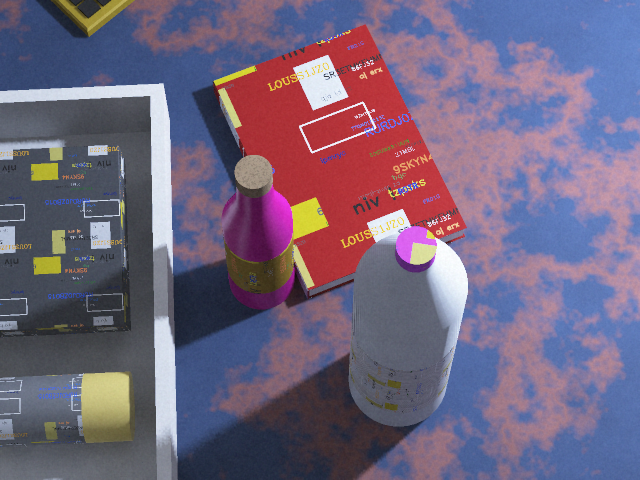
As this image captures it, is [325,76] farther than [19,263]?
Yes

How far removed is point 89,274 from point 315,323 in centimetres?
21.1

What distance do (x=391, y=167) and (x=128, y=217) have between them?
248 mm

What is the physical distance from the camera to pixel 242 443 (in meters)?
1.523

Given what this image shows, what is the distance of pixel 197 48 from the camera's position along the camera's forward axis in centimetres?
167.6

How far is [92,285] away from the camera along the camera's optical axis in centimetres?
150.5

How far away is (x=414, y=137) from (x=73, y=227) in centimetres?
33.2

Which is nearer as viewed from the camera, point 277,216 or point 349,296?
point 277,216

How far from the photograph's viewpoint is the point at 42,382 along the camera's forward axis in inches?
58.44

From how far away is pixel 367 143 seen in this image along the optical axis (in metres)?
1.613

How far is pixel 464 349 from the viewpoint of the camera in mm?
1558

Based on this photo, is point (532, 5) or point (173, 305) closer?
point (173, 305)

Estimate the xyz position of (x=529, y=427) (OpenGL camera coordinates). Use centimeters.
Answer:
(18.5, -16.6, -153.0)

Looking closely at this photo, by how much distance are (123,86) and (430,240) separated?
43.1 cm

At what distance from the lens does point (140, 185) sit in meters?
1.616

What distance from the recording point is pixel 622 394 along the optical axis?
60.70 inches

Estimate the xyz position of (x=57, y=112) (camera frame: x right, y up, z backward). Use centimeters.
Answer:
(-24.1, 11.7, -159.2)
